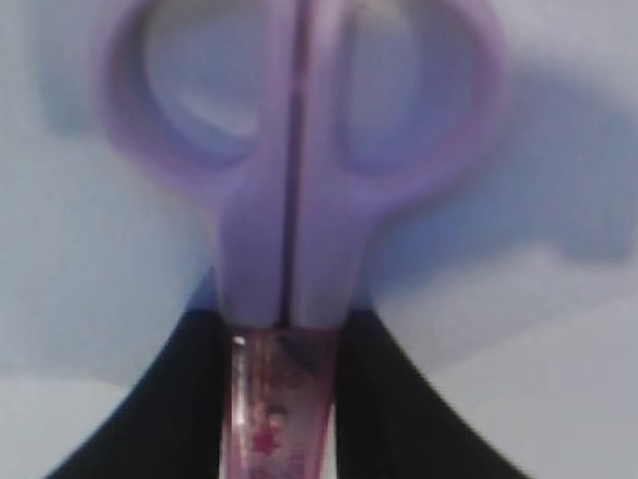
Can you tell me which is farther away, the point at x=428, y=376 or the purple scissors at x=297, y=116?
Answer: The point at x=428, y=376.
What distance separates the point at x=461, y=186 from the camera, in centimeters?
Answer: 10.4 centimeters.
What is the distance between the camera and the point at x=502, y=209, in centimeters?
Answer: 10.6 centimeters.
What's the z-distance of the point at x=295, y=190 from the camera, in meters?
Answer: 0.102 meters.
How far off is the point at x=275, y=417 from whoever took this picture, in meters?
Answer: 0.117 meters.
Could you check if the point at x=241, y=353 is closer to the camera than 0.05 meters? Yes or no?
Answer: No.
